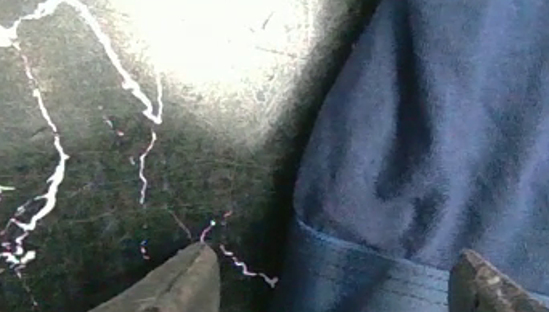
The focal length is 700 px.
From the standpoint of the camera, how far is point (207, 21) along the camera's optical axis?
13.5 centimetres

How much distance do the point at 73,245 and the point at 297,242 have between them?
46 millimetres

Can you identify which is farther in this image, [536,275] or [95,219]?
[536,275]

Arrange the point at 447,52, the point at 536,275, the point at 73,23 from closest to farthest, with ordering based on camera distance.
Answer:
the point at 73,23
the point at 447,52
the point at 536,275

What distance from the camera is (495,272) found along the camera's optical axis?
12.2 centimetres

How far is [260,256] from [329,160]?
0.03m

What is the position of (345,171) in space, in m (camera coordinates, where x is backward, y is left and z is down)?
(-0.151, -0.016, 0.003)

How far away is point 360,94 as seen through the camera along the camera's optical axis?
0.491 ft

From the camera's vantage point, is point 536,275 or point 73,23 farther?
point 536,275

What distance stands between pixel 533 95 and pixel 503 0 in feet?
0.08

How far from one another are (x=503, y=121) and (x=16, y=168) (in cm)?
10.5

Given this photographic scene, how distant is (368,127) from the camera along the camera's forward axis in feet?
0.49

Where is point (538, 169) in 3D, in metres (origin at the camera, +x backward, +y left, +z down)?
(-0.167, -0.066, 0.003)

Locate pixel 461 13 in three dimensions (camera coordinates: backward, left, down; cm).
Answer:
(-14.9, -4.1, -3.1)

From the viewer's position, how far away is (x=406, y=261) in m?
0.15

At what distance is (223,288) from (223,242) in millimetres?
12

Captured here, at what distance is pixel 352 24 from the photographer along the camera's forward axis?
15.1 cm

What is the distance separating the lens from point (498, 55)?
0.15 meters

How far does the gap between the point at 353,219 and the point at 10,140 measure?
71 millimetres

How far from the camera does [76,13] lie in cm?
12.3

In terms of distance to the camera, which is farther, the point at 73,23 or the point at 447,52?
the point at 447,52

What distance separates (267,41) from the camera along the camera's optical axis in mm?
142

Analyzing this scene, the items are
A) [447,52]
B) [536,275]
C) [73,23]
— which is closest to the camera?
[73,23]
